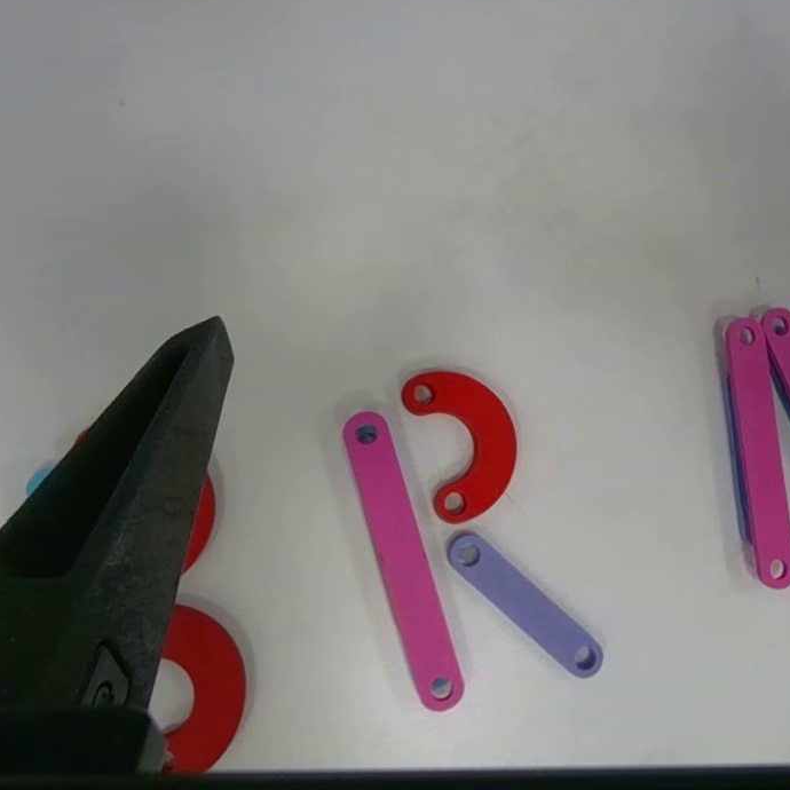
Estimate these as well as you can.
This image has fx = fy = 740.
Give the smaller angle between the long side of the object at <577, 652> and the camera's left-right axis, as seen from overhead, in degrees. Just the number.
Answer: 42
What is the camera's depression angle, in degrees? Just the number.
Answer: 82
